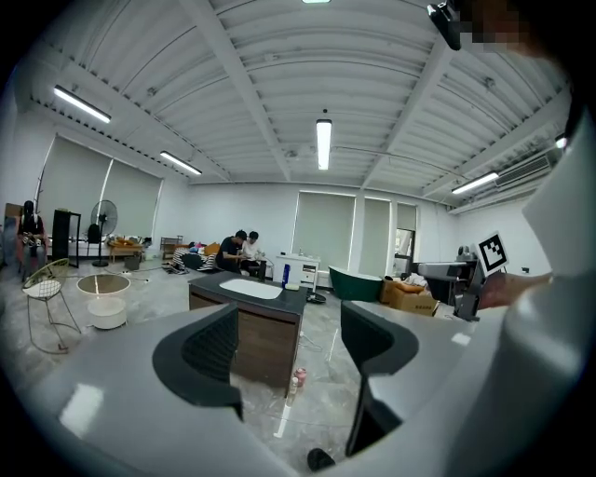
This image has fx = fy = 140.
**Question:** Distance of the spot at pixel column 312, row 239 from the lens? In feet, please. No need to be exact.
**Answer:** 13

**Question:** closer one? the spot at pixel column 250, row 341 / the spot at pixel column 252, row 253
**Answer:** spot at pixel column 250, row 341

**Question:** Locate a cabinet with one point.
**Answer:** column 264, row 339

